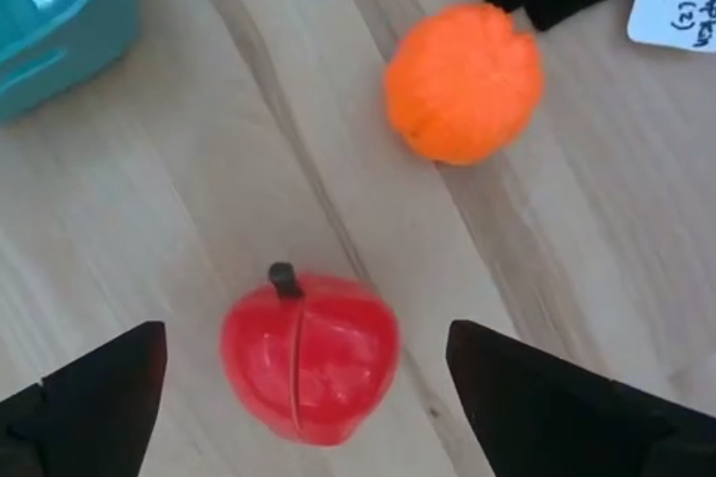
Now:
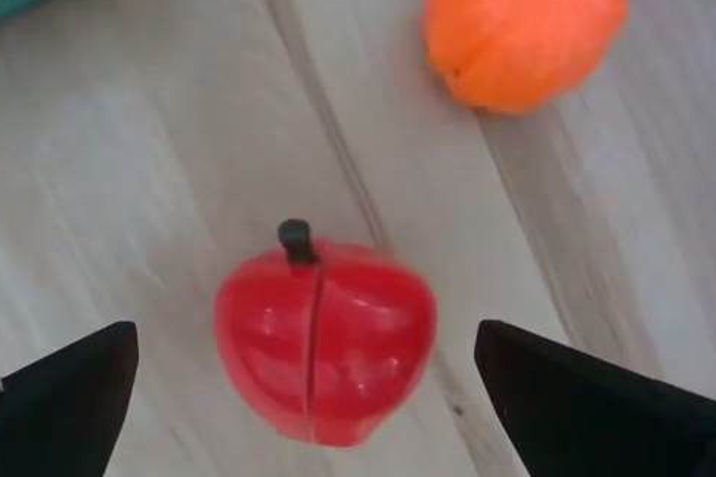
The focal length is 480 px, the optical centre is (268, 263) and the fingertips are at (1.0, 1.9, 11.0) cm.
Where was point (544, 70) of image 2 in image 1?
[479, 135]
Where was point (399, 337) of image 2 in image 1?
[370, 355]
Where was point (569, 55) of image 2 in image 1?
[498, 123]
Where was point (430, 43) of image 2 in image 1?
[391, 113]
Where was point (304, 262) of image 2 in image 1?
[291, 296]
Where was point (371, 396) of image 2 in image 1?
[349, 403]
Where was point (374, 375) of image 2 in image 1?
[351, 386]
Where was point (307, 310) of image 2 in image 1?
[293, 337]
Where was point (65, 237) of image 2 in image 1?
[94, 276]
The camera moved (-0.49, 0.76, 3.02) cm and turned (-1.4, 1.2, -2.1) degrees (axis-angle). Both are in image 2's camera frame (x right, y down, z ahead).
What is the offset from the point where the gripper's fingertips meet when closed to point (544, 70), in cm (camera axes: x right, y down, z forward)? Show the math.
Same point in image 1: (479, 135)
Lens distortion: small
Corrected for the turn = (479, 135) rotated by (1.4, -1.2, 2.1) degrees = (473, 131)
Parallax in x = 473 - 544 = -71 px
Pixels from centre = 473 - 268 = 205 px
Depth = (focal length · move right - pixels from centre · move ahead) / parallax = (480 · (-0.49) - 205 · 3.02) / (-71) = (-235.2 - 619.1) / (-71) = -854.3 / (-71) = 12.0 cm
Right of the camera = (x - centre x) · depth / focal length = (544 - 268) · 12.0 / 480 = 6.9 cm
Down from the camera = (y - centre y) · depth / focal length = (70 - 263) · 12.0 / 480 = -4.8 cm
Offset = (right, down, depth) - fingertips = (6.9, -4.8, 12.0) - (1.0, 1.9, 11.0) = (5.9, -6.7, 1.0) cm
Between the fingers? no
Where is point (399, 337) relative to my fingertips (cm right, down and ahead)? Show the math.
Same point in image 1: (370, 355)
Lens distortion: small
Corrected for the turn = (370, 355) rotated by (1.4, -1.2, 2.1) degrees = (356, 346)
Parallax in x = 356 - 399 = -43 px
Pixels from centre = 356 - 268 = 88 px
Depth = (focal length · move right - pixels from centre · move ahead) / parallax = (480 · (-0.49) - 88 · 3.02) / (-43) = (-235.2 - 265.76) / (-43) = -500.96 / (-43) = 11.7 cm
Right of the camera = (x - centre x) · depth / focal length = (399 - 268) · 11.7 / 480 = 3.2 cm
Down from the camera = (y - centre y) · depth / focal length = (337 - 263) · 11.7 / 480 = 1.8 cm
Offset = (right, down, depth) - fingertips = (3.2, 1.8, 11.7) - (1.0, 1.9, 11.0) = (2.2, -0.1, 0.7) cm
Between the fingers? maybe
